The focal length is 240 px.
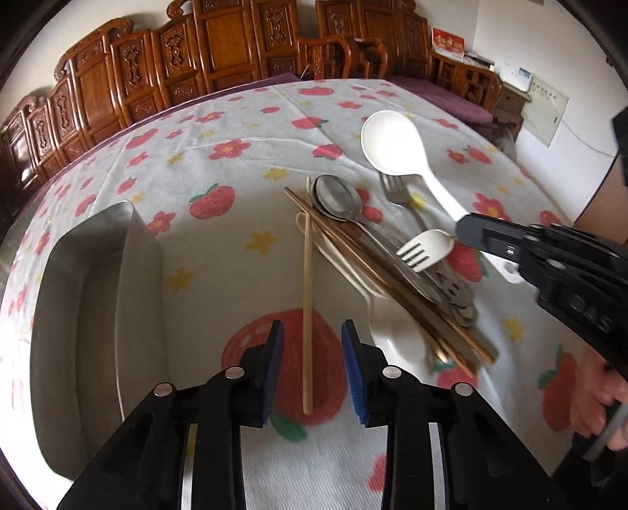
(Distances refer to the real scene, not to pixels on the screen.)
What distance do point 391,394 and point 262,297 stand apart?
0.370ft

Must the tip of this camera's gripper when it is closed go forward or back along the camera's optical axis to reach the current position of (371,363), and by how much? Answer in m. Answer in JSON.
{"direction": "back", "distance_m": 0.044}

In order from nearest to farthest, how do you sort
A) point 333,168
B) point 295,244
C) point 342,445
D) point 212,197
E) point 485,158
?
point 342,445 → point 295,244 → point 212,197 → point 333,168 → point 485,158

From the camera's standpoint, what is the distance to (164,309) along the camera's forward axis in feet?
0.513

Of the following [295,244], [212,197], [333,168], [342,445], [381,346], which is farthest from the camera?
[333,168]

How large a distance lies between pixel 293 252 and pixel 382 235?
7.3cm

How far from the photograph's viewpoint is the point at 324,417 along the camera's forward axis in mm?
120

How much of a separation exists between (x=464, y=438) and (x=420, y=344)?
9.5cm

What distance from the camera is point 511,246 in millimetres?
91

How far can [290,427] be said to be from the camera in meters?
0.116

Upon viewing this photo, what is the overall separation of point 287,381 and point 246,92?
22.95 inches

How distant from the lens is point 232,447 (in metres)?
0.048

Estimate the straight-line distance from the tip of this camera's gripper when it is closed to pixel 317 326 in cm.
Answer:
2.1

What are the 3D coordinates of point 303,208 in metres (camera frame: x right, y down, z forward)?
(-0.009, -0.051, 0.205)

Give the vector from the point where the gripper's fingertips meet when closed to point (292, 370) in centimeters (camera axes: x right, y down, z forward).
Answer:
(-1.3, 2.8, 0.5)

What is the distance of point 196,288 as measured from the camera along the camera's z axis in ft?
0.547

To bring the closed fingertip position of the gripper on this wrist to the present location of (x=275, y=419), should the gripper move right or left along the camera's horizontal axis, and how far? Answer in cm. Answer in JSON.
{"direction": "left", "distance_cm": 2.2}

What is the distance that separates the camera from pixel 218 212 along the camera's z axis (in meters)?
0.210

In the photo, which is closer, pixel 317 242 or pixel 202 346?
pixel 202 346

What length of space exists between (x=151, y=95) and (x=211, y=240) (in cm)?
116.6

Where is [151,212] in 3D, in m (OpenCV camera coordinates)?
(-0.178, -0.060, 0.217)

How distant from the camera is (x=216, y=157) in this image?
0.267 meters

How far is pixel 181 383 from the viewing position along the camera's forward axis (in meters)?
0.128

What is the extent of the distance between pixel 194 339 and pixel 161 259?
82 mm

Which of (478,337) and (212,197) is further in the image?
(212,197)

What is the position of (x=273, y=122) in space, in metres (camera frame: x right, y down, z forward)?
(-0.062, -0.222, 0.320)

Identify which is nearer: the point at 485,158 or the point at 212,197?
the point at 212,197
